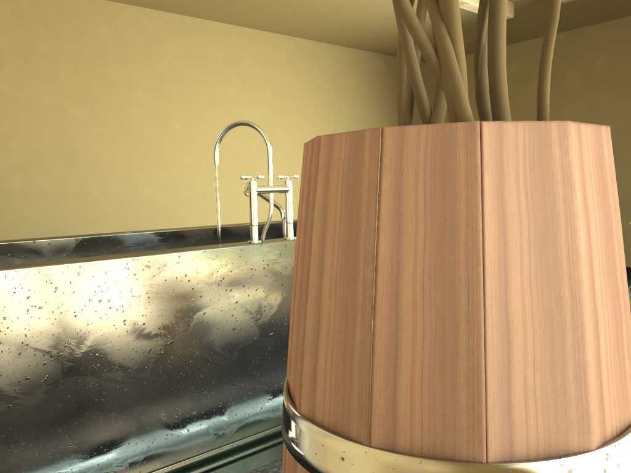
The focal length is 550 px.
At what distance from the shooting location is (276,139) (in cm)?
610

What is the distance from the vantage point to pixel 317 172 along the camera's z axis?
306mm

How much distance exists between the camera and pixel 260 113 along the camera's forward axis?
5.95m

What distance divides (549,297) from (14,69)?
16.6 ft

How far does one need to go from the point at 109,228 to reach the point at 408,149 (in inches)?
200

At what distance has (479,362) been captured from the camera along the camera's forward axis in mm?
252

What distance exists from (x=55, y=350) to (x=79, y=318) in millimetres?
108

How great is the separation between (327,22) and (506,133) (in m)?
5.82

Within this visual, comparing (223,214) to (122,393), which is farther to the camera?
(223,214)

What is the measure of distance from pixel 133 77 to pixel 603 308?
209 inches

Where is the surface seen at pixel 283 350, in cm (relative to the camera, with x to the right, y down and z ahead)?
(-12, 46, 207)

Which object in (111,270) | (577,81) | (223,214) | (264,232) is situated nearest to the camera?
(111,270)

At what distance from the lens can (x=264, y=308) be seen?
2.00 m

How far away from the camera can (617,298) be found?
285 mm

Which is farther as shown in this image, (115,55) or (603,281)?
(115,55)

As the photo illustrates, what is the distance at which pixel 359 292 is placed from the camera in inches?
10.9

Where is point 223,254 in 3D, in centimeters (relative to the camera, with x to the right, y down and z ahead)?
(-32, 9, 189)

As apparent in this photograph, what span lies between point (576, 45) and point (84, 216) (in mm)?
5532

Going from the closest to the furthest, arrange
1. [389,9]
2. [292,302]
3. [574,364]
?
[574,364]
[292,302]
[389,9]

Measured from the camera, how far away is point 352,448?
0.27 metres

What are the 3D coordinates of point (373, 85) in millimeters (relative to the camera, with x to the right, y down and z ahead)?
(742, -1841, 7037)

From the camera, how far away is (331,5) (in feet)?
17.0

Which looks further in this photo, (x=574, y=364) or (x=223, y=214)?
(x=223, y=214)
